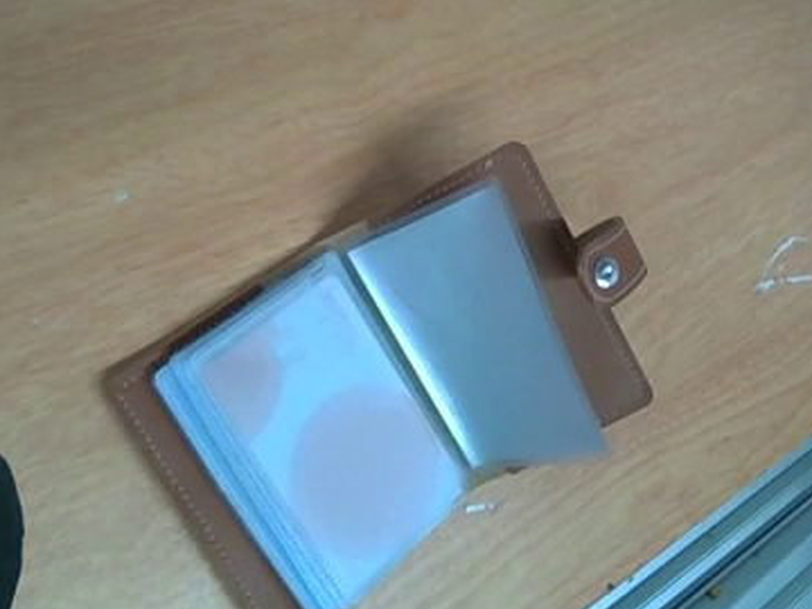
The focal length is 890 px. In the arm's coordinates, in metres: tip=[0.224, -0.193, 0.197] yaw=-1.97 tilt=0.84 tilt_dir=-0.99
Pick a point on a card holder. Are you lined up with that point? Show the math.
Card holder: pixel (210, 537)
Going straight down, the gripper lands at: (87, 423)
Offset right in the image ≈ 0.037 m
Offset up in the image ≈ -0.033 m
Image right, in the arm's axes = (cos(yaw), sin(yaw)) = (cos(-1.97), sin(-1.97)) = (-0.389, -0.921)
Image up, in the arm's axes = (-sin(yaw), cos(yaw)) = (0.921, -0.389)
Move = offset right × image right + offset up × image up = 0.037 × (-0.389, -0.921) + (-0.033) × (0.921, -0.389) = (-0.045, -0.021) m
Target = tip + move = (0.224, -0.193) + (-0.045, -0.021) = (0.179, -0.214) m
Length of the move = √((-0.045)² + (-0.021)²) = 0.050 m
Lined up (within 0.02 m)? 0.050 ≥ 0.02, so no
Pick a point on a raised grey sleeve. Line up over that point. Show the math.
Raised grey sleeve: pixel (477, 334)
Going straight down, the gripper lands at: (87, 423)
Offset right in the image ≈ 0.111 m
Offset up in the image ≈ 0.028 m
Image right, in the arm's axes = (cos(yaw), sin(yaw)) = (cos(-1.97), sin(-1.97)) = (-0.389, -0.921)
Image up, in the arm's axes = (-sin(yaw), cos(yaw)) = (0.921, -0.389)
Move = offset right × image right + offset up × image up = 0.111 × (-0.389, -0.921) + 0.028 × (0.921, -0.389) = (-0.017, -0.113) m
Target = tip + move = (0.224, -0.193) + (-0.017, -0.113) = (0.207, -0.306) m
Length of the move = √((-0.017)² + (-0.113)²) = 0.114 m
Lined up to begin with (within 0.02 m)? 0.114 ≥ 0.02, so no
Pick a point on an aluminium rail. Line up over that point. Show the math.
Aluminium rail: pixel (770, 537)
Going straight down, the gripper lands at: (87, 423)
Offset right in the image ≈ 0.294 m
Offset up in the image ≈ -0.053 m
Image right, in the arm's axes = (cos(yaw), sin(yaw)) = (cos(-1.97), sin(-1.97)) = (-0.389, -0.921)
Image up, in the arm's axes = (-sin(yaw), cos(yaw)) = (0.921, -0.389)
Move = offset right × image right + offset up × image up = 0.294 × (-0.389, -0.921) + (-0.053) × (0.921, -0.389) = (-0.163, -0.250) m
Target = tip + move = (0.224, -0.193) + (-0.163, -0.250) = (0.061, -0.443) m
Length of the move = √((-0.163)² + (-0.250)²) = 0.298 m
Lined up to begin with (within 0.02 m)? 0.298 ≥ 0.02, so no
